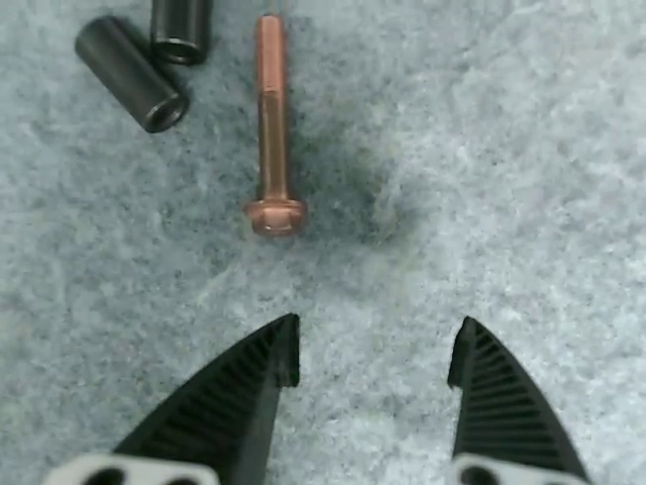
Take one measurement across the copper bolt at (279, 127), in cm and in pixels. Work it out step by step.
True size ~ 6.6 cm
Edges: (274, 235), (284, 42)
Size in pixels = sqrt((284 - 274)**2 + (235 - 42)**2) = 193 px
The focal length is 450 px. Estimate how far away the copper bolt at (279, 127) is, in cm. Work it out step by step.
Depth = focal length * true size / size in pixels = 450 * 6.6 / 193 = 15.4 cm
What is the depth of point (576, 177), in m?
0.166
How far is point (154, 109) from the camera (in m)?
0.143
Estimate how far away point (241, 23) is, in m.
0.157
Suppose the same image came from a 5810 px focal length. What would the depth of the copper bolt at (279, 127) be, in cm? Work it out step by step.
Depth = focal length * true size / size in pixels = 5810 * 6.6 / 193 = 198.7 cm
